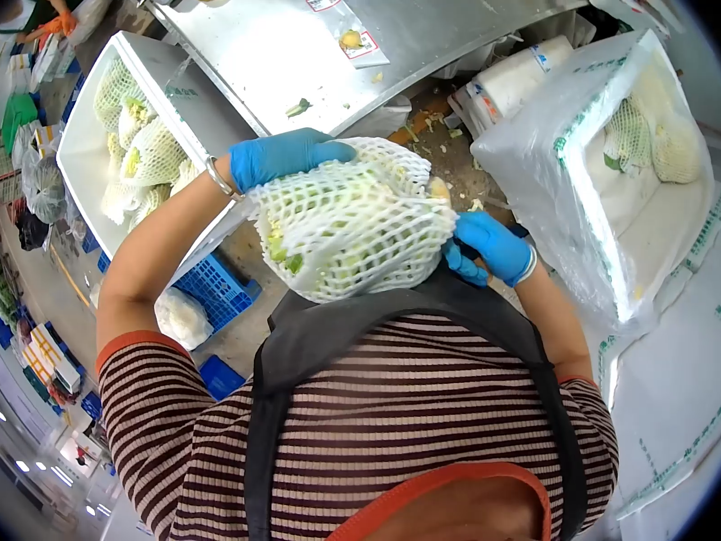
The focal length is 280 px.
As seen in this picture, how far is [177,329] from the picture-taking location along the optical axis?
1308 mm

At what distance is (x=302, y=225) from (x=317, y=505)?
21.1 cm

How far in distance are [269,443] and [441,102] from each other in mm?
1449

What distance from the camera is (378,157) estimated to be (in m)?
0.31

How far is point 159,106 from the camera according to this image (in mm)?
352

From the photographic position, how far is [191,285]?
1511 mm

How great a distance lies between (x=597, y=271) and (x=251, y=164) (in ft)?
1.87

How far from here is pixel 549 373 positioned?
7.02 inches

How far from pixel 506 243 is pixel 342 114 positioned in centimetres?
42.2

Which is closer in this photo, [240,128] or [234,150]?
[234,150]

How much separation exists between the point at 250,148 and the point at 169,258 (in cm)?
14.3

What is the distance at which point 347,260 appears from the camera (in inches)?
9.72

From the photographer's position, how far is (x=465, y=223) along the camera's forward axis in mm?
287

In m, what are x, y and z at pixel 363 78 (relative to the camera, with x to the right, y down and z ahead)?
(0.011, -0.401, 0.482)

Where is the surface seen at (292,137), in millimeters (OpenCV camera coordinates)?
(-72, -144, 270)

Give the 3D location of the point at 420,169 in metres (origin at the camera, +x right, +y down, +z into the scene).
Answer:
(0.073, -0.120, 0.314)

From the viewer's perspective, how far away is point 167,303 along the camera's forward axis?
1.28 metres

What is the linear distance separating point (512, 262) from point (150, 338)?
15.36 inches

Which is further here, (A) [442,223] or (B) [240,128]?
(B) [240,128]

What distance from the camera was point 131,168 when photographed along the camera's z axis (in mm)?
420
